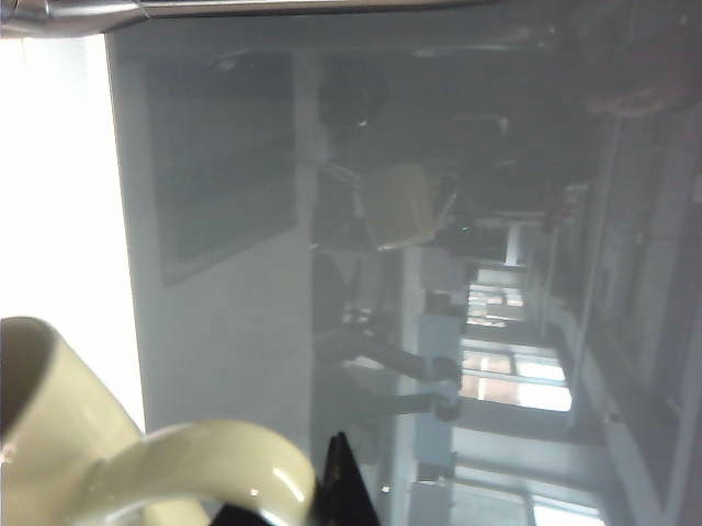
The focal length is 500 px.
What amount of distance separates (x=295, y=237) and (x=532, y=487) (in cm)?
27.9

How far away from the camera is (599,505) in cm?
40.2

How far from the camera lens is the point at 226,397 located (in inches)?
17.17

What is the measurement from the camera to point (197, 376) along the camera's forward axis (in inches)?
17.17

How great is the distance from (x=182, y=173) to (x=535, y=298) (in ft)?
0.94

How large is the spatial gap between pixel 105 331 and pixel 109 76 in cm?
20.1

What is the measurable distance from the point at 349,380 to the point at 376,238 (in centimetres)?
12.4

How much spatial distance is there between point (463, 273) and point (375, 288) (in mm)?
68

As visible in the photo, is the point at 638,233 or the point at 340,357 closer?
the point at 638,233

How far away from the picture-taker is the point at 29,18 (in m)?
0.28

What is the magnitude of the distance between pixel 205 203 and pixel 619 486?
39.6cm

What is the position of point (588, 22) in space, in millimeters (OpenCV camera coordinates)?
(146, -151, 317)

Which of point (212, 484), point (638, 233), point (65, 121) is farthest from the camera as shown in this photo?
point (65, 121)

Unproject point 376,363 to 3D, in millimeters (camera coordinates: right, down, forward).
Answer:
(16, 83, 405)

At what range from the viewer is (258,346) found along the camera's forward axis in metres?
0.42

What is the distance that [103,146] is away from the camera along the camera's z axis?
0.39m

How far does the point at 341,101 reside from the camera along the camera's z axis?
357 millimetres

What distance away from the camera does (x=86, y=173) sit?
1.267 feet

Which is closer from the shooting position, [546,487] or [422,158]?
[422,158]

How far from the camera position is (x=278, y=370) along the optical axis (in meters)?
0.42

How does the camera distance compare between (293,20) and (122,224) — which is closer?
(293,20)

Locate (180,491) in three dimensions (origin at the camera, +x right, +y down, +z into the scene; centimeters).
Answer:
(-2.5, 3.2, 7.0)

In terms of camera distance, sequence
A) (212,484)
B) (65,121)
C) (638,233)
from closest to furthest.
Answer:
1. (212,484)
2. (638,233)
3. (65,121)
